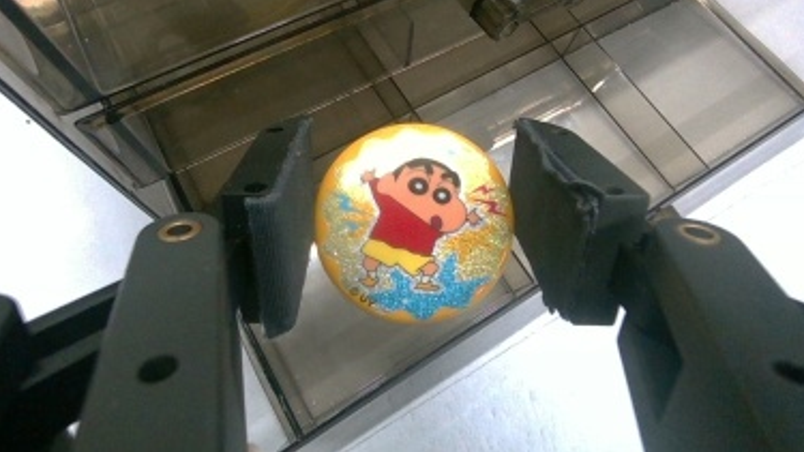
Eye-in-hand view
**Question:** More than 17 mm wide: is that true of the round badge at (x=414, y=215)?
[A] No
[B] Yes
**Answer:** B

